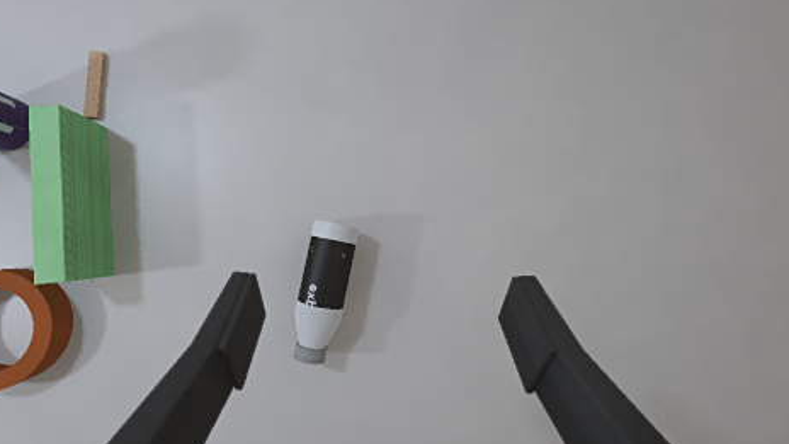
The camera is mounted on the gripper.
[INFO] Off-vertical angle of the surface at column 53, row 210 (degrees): 89
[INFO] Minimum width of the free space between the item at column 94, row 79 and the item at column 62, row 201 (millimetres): 10
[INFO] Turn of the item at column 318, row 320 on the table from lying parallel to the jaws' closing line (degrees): 79
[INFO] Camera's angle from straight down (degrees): 9
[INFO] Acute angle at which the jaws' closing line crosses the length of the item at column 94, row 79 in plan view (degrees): 89
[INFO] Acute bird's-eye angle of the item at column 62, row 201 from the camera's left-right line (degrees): 84
